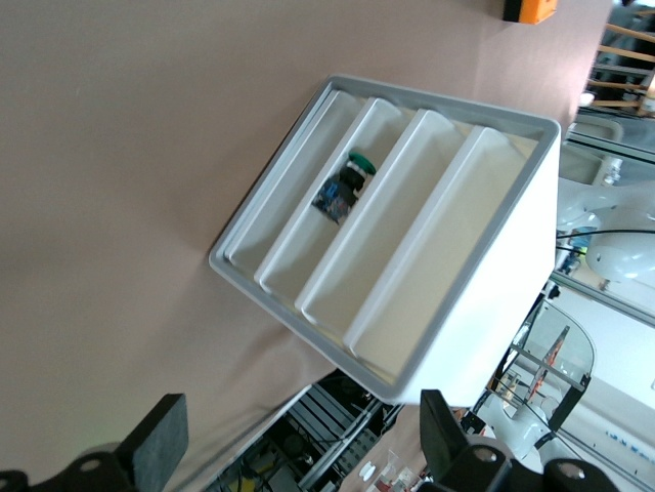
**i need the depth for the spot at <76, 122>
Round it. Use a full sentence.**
The z-distance from the camera to the spot at <76, 122> is 33cm.

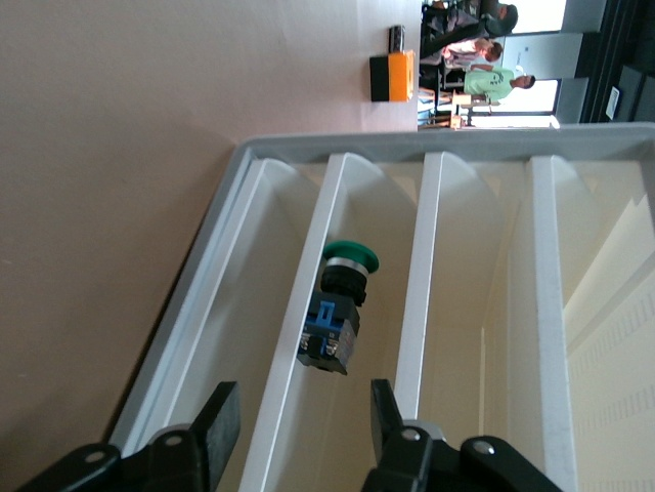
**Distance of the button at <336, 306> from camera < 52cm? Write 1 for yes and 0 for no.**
1

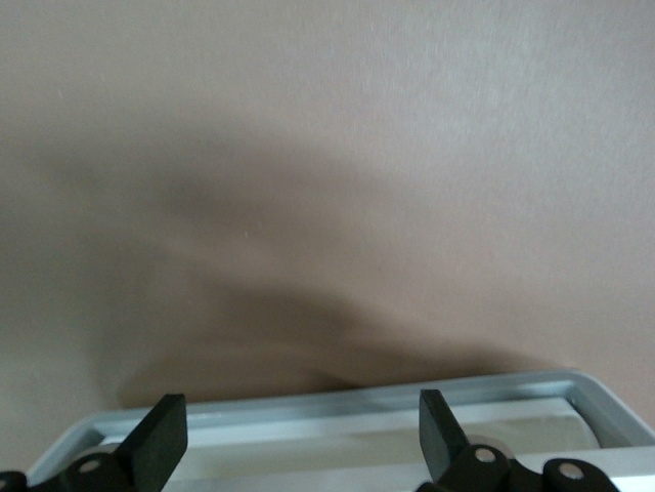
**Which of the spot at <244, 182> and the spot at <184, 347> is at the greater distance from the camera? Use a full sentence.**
As for the spot at <244, 182> and the spot at <184, 347>, the farther away is the spot at <184, 347>.

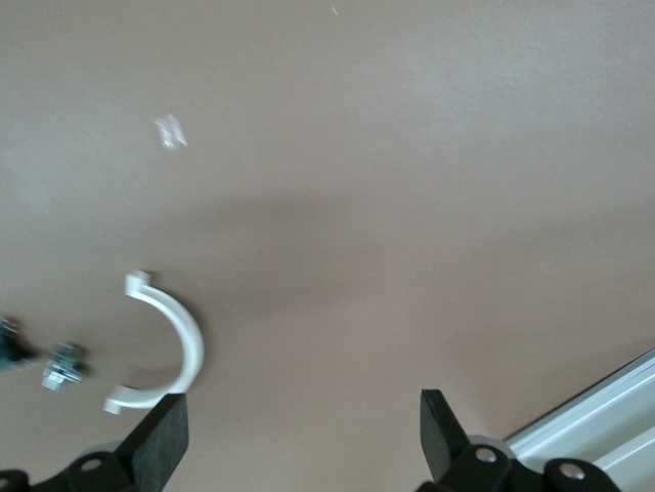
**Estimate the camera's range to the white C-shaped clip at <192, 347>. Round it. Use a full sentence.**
From where the picture was taken, the white C-shaped clip at <192, 347> is about 49cm away.

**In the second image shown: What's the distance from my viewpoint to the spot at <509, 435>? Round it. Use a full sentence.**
The spot at <509, 435> sits 22cm from the camera.

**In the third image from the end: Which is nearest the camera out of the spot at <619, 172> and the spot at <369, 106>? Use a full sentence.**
Between the spot at <619, 172> and the spot at <369, 106>, the one more in the foreground is the spot at <619, 172>.

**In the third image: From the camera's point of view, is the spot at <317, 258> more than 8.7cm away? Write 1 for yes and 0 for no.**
1

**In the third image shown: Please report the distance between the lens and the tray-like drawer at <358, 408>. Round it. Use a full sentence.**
Measured from the camera, the tray-like drawer at <358, 408> is 21cm away.

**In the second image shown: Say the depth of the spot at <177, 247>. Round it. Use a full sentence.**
The spot at <177, 247> lies at roughly 26cm from the camera.

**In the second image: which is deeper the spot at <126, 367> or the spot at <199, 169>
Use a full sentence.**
Of the spot at <126, 367> and the spot at <199, 169>, the more remote from the camera is the spot at <199, 169>.

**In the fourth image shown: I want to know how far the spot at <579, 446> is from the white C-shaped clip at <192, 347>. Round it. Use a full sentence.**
The spot at <579, 446> and the white C-shaped clip at <192, 347> are 48cm apart.

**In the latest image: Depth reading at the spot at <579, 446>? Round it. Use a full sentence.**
The depth at the spot at <579, 446> is 47cm.

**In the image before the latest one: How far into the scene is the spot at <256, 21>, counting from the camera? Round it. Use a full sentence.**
The spot at <256, 21> lies at roughly 17cm from the camera.

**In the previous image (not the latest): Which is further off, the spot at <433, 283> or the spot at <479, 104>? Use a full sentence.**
For the spot at <433, 283> versus the spot at <479, 104>, the deeper object is the spot at <433, 283>.

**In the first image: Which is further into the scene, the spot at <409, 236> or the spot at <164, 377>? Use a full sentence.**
For the spot at <409, 236> versus the spot at <164, 377>, the deeper object is the spot at <164, 377>.

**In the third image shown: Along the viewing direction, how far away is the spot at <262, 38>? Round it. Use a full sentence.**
The distance from the camera to the spot at <262, 38> comes out to 17cm.

